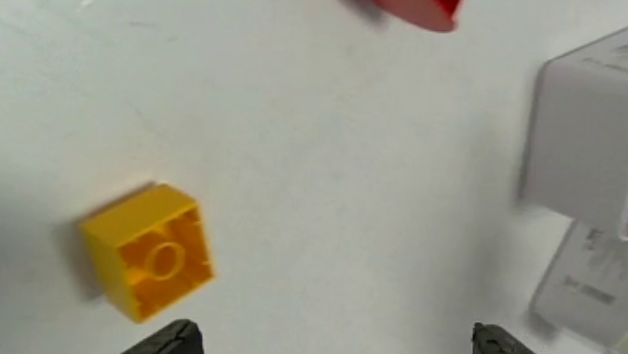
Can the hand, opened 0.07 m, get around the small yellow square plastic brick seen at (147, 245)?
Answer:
yes
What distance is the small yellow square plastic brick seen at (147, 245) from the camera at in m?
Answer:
0.211
